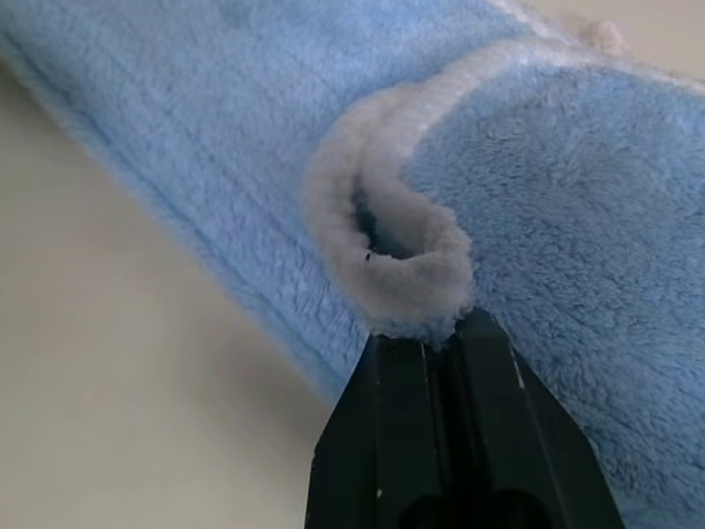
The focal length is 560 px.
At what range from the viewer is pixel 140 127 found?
0.400 feet

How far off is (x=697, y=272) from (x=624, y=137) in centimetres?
3.1

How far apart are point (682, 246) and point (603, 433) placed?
0.036 metres

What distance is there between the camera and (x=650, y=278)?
0.092 m

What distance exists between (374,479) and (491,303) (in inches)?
1.60

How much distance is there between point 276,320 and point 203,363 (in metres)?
0.022

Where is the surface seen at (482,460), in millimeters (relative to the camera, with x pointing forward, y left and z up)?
(60, -14, -21)

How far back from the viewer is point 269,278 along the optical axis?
0.104m

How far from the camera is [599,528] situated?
0.056 meters

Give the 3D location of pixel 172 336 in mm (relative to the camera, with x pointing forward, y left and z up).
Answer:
(117, 37, -15)

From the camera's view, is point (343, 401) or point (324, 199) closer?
point (343, 401)

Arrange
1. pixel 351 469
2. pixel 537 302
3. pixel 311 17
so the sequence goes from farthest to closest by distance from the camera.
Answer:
pixel 311 17 > pixel 537 302 > pixel 351 469

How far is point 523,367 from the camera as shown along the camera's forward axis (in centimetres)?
7.0

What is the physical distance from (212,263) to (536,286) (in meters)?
0.061

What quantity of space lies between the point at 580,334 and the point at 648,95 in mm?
61

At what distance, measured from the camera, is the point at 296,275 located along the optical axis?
10.1 centimetres

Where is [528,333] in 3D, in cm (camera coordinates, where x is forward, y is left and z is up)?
(8.9, -2.8, -1.1)

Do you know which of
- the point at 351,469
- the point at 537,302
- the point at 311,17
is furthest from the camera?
the point at 311,17

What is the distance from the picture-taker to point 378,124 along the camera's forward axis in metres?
0.108

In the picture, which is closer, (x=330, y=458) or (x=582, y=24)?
(x=330, y=458)

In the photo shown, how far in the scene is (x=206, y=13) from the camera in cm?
13.0

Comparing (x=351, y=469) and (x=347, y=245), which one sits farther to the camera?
(x=347, y=245)

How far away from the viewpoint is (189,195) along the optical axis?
11.5 centimetres
